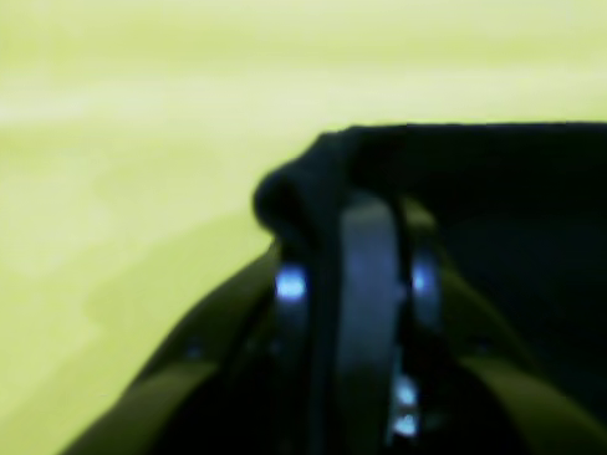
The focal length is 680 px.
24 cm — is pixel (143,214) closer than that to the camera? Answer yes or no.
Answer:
yes
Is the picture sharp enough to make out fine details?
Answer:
No, it's very blurry.
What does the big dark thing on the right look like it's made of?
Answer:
Possibly dark fabric, but it's too blurry to be sure
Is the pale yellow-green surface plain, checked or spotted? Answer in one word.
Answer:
Plain
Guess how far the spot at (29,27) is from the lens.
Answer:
roughly 16 cm
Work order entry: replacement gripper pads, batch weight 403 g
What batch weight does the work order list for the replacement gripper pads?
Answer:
The work order lists a batch weight of 403 g.
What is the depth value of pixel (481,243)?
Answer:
roughly 17 cm
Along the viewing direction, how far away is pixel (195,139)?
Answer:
roughly 17 cm
